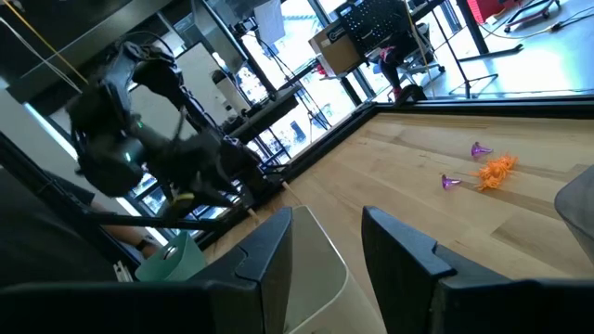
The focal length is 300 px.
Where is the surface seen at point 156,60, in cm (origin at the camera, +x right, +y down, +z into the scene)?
(-29.9, -21.8, 61.1)

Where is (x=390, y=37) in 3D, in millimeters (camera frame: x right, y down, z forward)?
(681, -1011, 2331)

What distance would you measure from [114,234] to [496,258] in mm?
799

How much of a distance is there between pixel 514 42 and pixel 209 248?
3.38 meters

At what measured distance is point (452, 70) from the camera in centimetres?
319.7

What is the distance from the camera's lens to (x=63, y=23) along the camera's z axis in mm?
3201

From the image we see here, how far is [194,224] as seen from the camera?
72.6 centimetres

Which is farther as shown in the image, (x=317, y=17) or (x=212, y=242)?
(x=317, y=17)

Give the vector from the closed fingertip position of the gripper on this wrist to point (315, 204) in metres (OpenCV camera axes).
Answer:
(0.013, 0.053, 0.468)

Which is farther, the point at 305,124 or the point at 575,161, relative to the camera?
the point at 305,124

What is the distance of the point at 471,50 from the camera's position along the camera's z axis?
326.5 cm

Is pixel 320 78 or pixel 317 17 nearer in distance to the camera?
pixel 320 78

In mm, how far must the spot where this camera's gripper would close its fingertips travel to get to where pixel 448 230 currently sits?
266

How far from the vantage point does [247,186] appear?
749mm

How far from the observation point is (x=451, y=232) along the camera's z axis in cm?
32.0

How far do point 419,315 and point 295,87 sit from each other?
1200mm

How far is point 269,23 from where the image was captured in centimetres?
327.1

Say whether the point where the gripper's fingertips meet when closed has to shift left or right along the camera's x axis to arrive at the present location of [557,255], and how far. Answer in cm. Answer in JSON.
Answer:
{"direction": "right", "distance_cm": 19.1}

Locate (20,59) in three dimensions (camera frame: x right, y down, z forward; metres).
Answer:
(-3.002, -1.145, 3.173)

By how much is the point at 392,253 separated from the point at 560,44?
10.150 feet

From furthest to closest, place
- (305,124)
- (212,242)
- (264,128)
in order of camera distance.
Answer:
1. (305,124)
2. (264,128)
3. (212,242)

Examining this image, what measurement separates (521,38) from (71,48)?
462.1 centimetres

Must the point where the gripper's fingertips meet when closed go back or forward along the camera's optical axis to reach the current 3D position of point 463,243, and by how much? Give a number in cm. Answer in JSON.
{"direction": "forward", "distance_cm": 19.0}

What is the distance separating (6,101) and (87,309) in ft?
14.17

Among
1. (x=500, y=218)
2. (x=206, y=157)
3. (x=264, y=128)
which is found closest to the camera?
(x=500, y=218)

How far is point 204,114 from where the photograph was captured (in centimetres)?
69.4

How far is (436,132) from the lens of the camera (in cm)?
52.0
